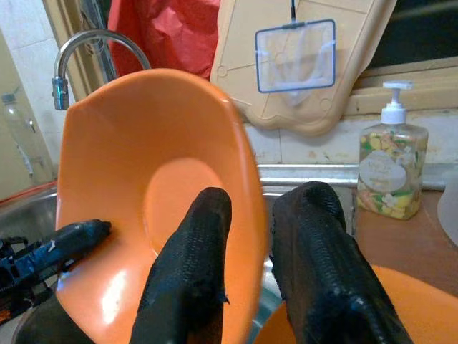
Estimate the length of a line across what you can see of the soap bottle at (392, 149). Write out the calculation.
Real size: about 18.1 cm
Edges: (384, 215), (401, 81)
Size in pixels = sqrt((401 - 384)^2 + (215 - 81)^2) = 135 px
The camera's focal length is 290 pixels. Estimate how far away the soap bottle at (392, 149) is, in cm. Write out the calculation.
Distance = focal length * real size / size in pixels = 290 * 18.1 / 135 = 38.9 cm
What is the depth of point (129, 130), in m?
0.238
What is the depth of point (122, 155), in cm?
25.1
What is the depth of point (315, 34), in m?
0.446
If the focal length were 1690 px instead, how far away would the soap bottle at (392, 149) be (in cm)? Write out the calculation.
Distance = focal length * real size / size in pixels = 1690 * 18.1 / 135 = 226.6 cm
